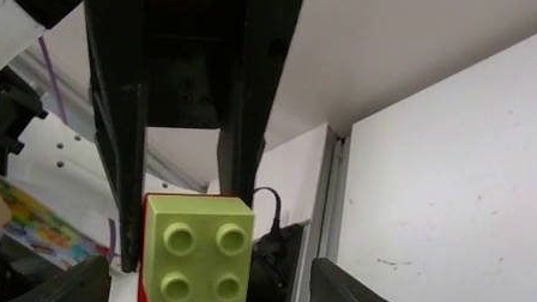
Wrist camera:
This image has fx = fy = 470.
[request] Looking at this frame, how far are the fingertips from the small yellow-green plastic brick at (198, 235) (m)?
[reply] Approximately 0.012 m.
